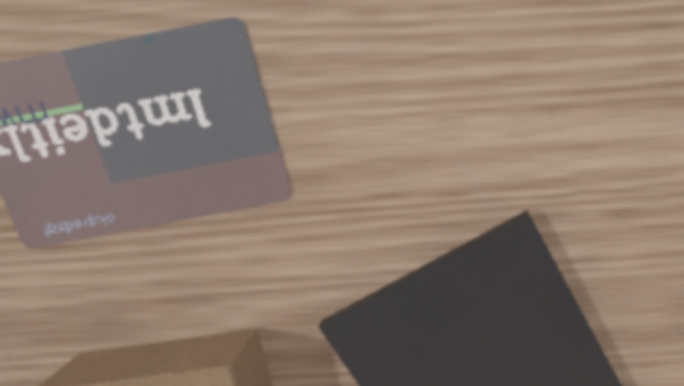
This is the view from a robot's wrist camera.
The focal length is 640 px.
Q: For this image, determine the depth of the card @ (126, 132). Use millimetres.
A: Approximately 209 millimetres.
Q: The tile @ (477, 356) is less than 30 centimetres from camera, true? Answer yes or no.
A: Yes.
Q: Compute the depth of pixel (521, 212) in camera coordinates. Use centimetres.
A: Approximately 19.3 centimetres.
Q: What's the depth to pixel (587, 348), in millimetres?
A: Approximately 192 millimetres.
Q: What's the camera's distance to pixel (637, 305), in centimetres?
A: Approximately 19.2 centimetres.
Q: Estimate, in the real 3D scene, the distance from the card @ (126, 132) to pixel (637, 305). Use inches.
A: Approximately 6.6 inches.
